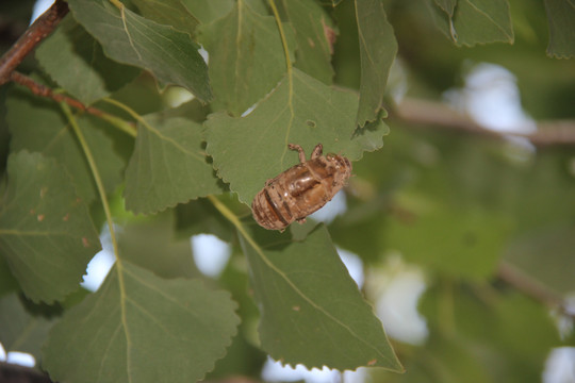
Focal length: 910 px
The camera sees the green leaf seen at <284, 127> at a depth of 10 in.
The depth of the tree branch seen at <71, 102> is 11 in.
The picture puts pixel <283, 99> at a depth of 10 in.
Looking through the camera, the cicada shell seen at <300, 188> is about 10 in away.
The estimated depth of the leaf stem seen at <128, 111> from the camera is 11 in.
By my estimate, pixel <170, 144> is 10 in from the camera.
